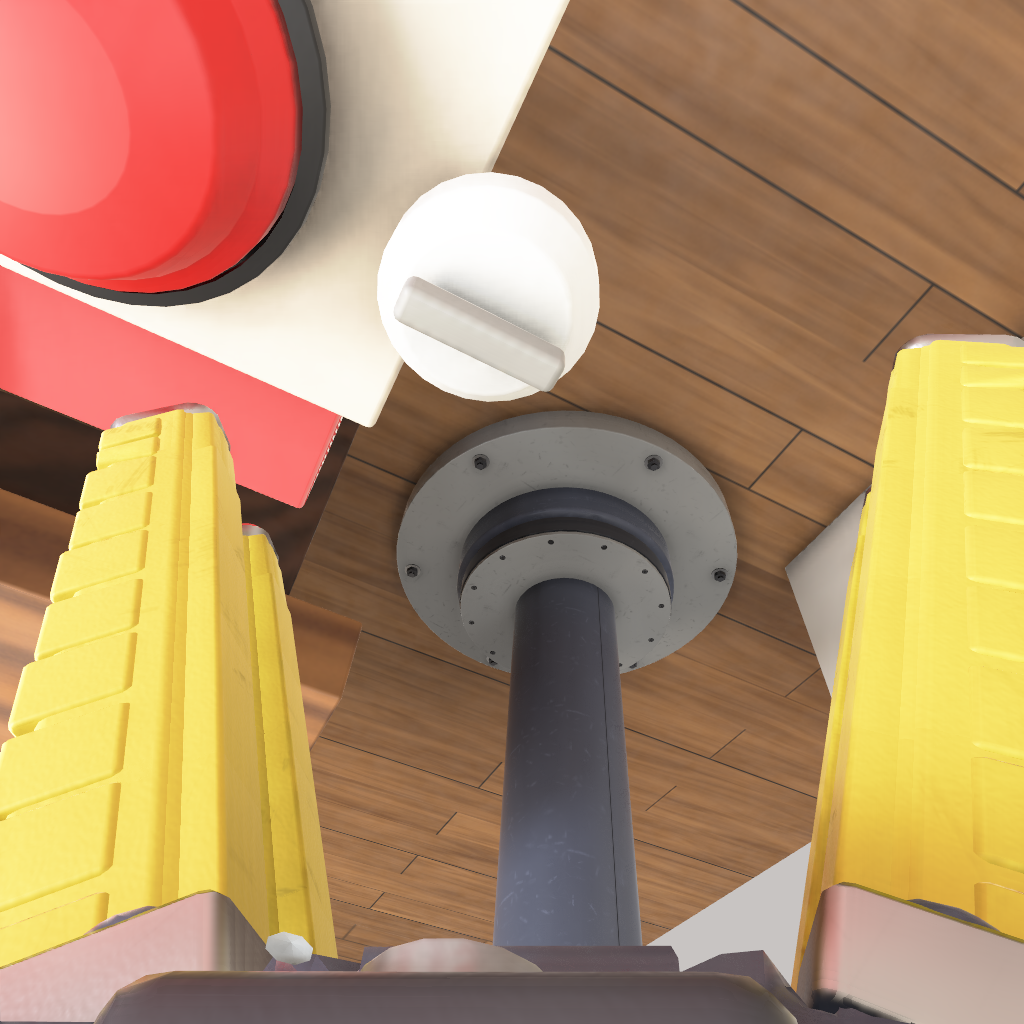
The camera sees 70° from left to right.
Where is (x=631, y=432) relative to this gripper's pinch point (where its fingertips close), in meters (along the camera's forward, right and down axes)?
(0.870, 0.159, -0.101)

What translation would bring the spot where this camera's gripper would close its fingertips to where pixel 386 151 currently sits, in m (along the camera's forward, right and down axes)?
(0.016, -0.035, -0.071)

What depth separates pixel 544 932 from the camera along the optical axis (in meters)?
0.677

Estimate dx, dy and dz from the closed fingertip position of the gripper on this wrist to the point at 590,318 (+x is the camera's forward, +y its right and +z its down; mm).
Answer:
(9, 9, -32)

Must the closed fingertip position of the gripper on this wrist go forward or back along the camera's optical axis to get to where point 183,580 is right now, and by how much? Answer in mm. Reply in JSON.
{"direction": "back", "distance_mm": 49}

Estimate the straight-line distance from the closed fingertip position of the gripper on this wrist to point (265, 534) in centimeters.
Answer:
6.3

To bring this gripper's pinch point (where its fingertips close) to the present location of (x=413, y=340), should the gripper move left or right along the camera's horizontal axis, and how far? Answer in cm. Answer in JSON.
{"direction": "left", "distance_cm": 2.8}

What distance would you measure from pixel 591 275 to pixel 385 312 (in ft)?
0.146

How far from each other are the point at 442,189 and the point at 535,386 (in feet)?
0.143

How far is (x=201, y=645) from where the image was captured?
0.087 metres

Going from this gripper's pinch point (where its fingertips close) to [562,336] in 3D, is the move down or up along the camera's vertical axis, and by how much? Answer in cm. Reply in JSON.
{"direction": "up", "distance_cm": 2.7}

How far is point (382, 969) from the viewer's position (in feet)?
0.115

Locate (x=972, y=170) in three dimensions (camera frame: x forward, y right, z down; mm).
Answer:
(823, 519, -385)

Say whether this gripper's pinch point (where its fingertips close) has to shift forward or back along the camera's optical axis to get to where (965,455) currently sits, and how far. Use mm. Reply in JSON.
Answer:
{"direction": "back", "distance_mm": 51}

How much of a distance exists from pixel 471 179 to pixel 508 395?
0.147ft

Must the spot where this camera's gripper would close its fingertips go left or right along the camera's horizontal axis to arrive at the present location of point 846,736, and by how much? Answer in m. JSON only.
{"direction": "right", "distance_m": 0.025}

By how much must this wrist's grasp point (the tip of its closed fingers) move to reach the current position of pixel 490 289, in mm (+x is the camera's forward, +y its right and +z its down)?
(-1, -12, -35)

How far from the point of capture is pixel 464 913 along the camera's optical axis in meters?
2.047

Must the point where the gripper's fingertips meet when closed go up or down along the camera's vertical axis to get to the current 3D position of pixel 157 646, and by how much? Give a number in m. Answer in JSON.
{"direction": "down", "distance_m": 0.025}

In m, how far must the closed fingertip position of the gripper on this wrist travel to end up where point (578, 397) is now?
0.896
